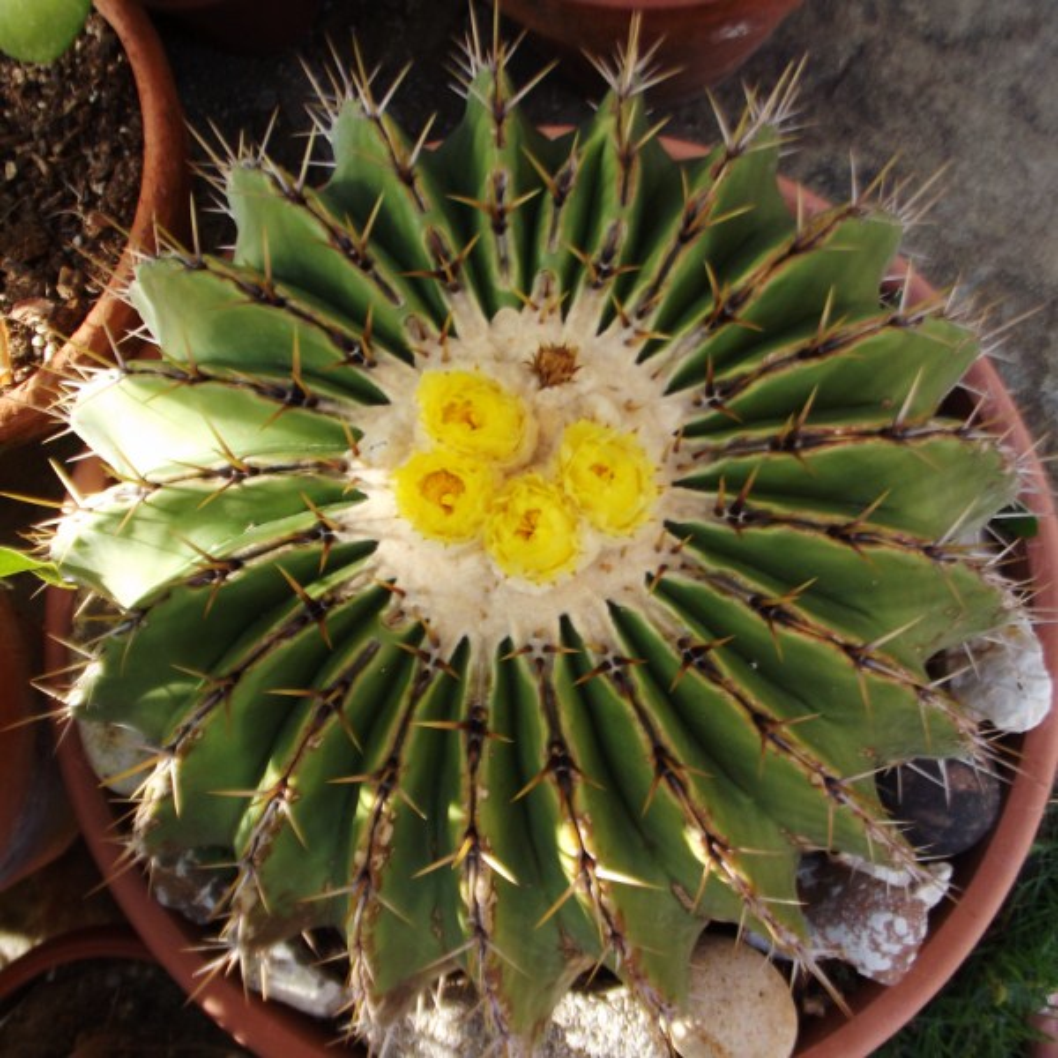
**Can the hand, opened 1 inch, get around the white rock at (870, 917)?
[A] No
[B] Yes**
A

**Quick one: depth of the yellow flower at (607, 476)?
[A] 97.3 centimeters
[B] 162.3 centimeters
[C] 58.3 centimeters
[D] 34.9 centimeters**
C

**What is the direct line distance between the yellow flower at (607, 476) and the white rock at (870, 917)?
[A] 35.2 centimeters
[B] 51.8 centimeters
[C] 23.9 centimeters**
C

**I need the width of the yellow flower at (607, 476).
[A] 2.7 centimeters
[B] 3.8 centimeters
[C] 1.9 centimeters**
B

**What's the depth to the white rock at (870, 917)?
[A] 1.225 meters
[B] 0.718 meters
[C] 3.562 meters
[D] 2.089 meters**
B

